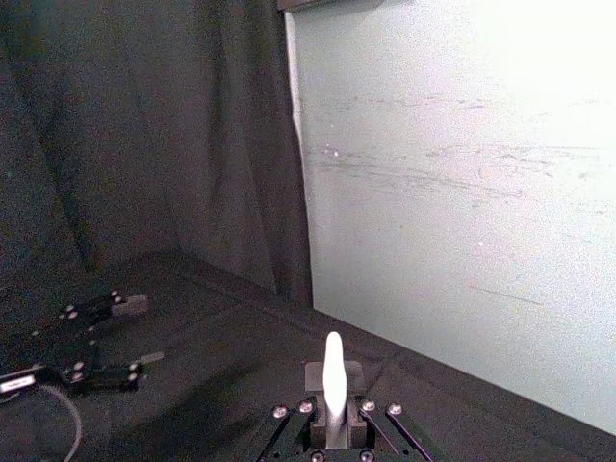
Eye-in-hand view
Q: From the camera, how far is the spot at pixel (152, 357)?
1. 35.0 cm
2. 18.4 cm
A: 1. 35.0 cm
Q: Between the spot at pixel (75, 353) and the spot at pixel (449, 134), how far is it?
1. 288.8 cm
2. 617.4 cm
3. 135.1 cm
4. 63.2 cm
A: 4. 63.2 cm
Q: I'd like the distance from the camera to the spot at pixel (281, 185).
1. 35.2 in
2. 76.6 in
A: 1. 35.2 in
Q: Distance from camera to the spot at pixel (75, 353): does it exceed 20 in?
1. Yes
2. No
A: 2. No
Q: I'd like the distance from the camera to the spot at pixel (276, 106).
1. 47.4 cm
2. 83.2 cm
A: 2. 83.2 cm
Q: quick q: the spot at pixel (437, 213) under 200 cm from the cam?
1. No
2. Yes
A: 2. Yes
